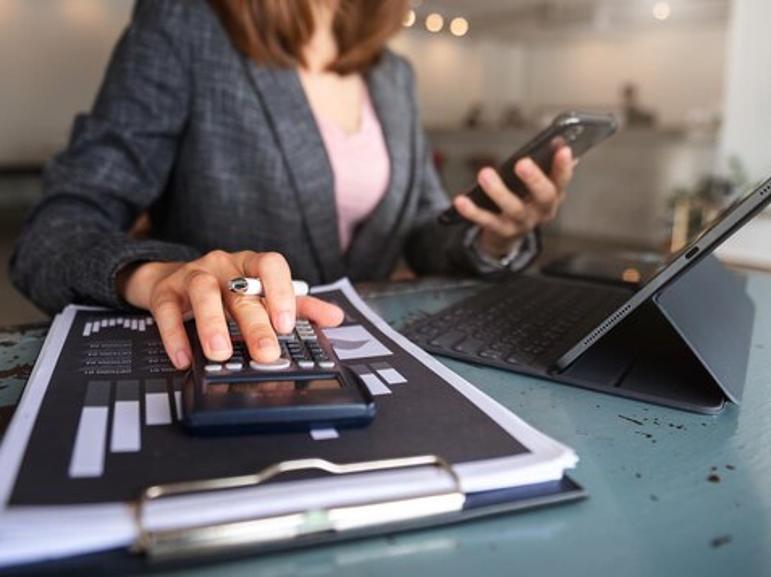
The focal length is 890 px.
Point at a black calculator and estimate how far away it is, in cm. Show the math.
Location: (273, 388)
Edge pixels: (183, 390), (366, 387)
Apparent size = sqrt((366 - 183)**2 + (390 - 387)**2) = 183 px
Real size ~ 7.8 cm
Distance from the camera = focal length * real size / apparent size = 890 * 7.8 / 183 = 37.9 cm
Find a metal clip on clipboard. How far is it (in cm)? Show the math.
Location: (290, 521)
Edge pixels: (138, 530), (461, 488)
Apparent size = sqrt((461 - 138)**2 + (530 - 488)**2) = 326 px
Real size ~ 11.6 cm
Distance from the camera = focal length * real size / apparent size = 890 * 11.6 / 326 = 31.7 cm
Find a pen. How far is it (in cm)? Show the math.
Location: (259, 288)
Edge pixels: (228, 285), (307, 288)
Apparent size = sqrt((307 - 228)**2 + (288 - 285)**2) = 79 px
Real size ~ 4.1 cm
Distance from the camera = focal length * real size / apparent size = 890 * 4.1 / 79 = 46.2 cm
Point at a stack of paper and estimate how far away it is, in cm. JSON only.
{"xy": [141, 442], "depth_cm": 35.6}
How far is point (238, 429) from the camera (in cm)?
36.6
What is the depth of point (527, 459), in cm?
35.9
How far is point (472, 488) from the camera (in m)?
0.35
